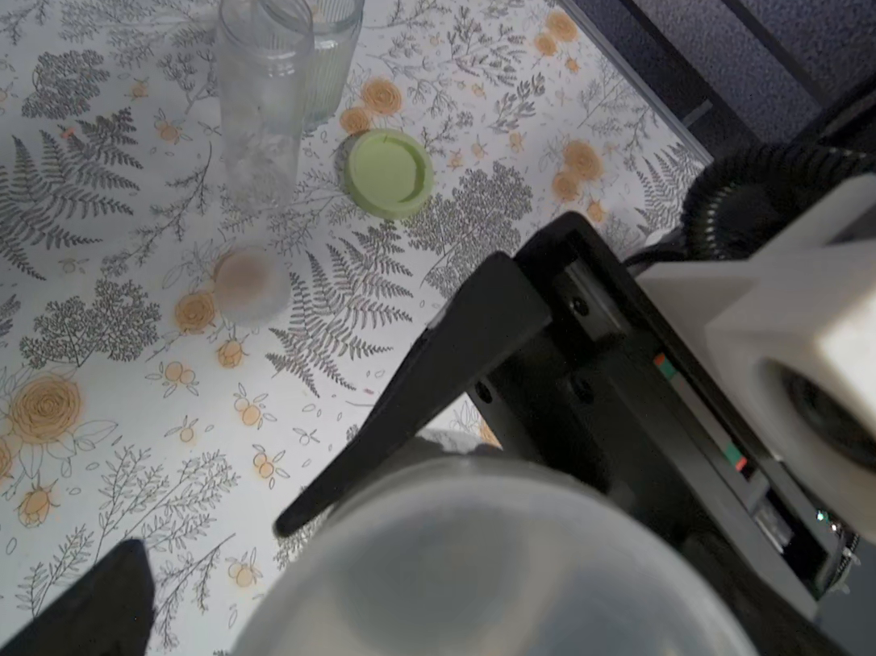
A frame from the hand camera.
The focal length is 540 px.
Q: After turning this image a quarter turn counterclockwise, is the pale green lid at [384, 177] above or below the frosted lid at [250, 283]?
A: above
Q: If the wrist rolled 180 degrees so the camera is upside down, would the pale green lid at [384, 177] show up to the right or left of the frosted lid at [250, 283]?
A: left
